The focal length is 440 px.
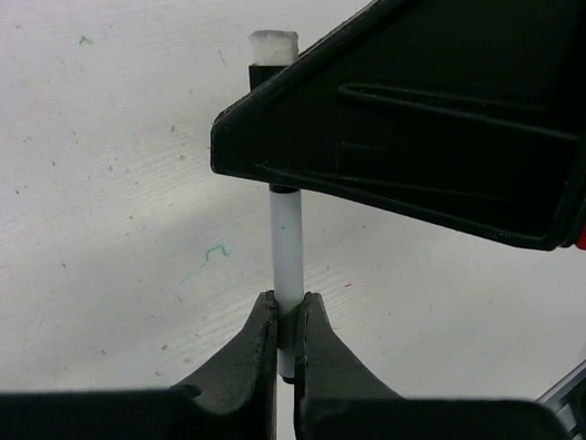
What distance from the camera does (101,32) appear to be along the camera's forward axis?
0.268 metres

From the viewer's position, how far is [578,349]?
1.210 feet

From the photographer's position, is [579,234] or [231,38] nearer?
[579,234]

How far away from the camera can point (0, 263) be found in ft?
0.800

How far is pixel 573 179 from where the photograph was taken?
0.079m

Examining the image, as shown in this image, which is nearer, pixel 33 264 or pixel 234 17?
pixel 33 264

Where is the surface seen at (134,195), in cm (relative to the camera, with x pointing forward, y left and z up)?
(26.7, 9.5, 1.5)

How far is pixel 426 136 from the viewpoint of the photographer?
0.090 meters

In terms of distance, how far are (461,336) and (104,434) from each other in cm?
34.2

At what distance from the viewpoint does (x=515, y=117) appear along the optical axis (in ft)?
0.273

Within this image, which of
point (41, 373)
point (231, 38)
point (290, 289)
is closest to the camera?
point (290, 289)

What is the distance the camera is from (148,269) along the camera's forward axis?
0.266 m

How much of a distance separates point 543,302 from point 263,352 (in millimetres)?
351

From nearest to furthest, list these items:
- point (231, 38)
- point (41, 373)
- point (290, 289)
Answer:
point (290, 289), point (41, 373), point (231, 38)

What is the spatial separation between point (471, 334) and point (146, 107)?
288 millimetres

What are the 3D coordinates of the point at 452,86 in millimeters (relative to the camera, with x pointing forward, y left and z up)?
(86, -32, 27)

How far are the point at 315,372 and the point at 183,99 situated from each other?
0.236 metres

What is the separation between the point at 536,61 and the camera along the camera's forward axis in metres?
0.080

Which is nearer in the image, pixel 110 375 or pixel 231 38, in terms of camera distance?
pixel 110 375

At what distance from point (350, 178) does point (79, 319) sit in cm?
21.4

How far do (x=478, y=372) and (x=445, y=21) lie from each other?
12.66 inches

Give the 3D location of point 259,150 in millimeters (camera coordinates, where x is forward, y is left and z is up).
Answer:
(103, 8, 16)

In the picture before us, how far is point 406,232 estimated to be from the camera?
1.057 feet
